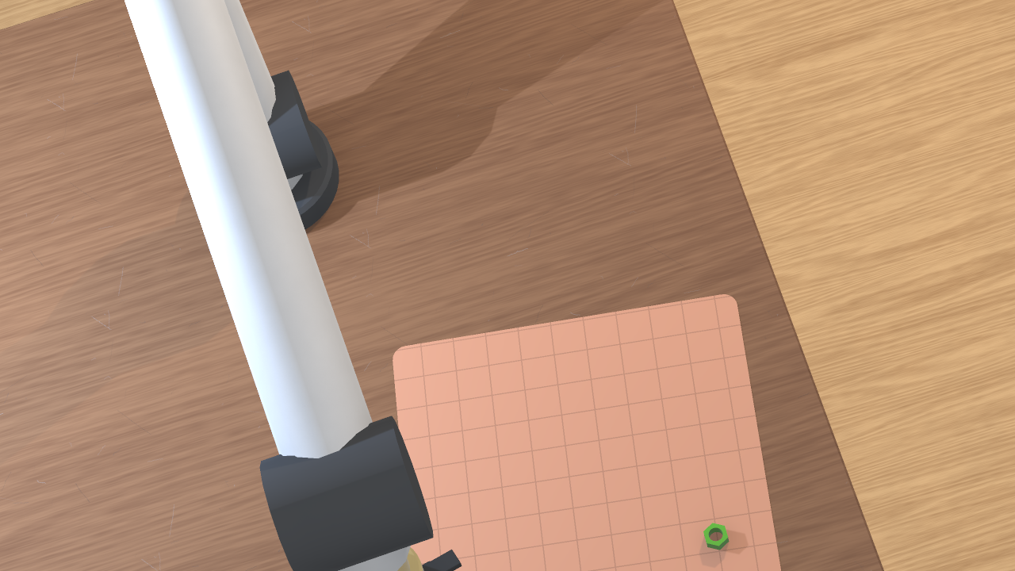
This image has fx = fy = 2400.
1. So how far away from us is the nut at (713, 530) in this picture?
roughly 2.08 metres
2. Am I right that the point at (139, 10) is closer to the camera than the point at (277, 89), or not? (yes/no)
yes
3. nearer the camera? the point at (335, 138) or the point at (910, 131)
the point at (335, 138)
4. I'd like to know which is nearer the camera: the point at (285, 369) or the point at (307, 143).
the point at (285, 369)
